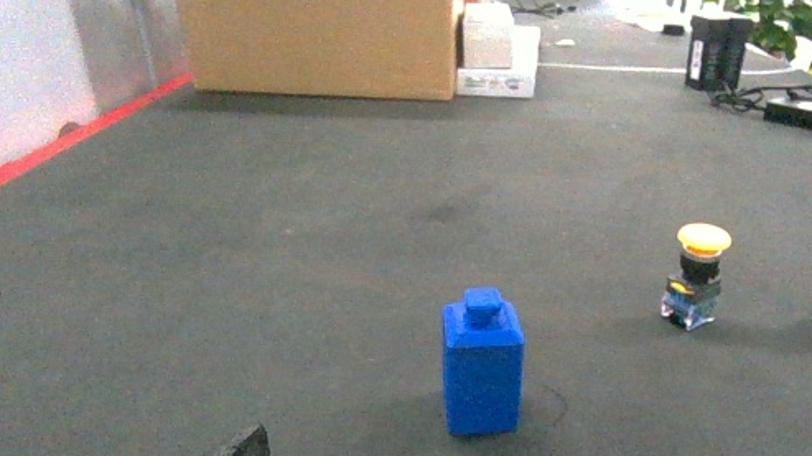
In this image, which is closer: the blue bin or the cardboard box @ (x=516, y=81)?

the blue bin

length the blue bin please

~9.2 cm

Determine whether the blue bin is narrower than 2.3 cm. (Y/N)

N

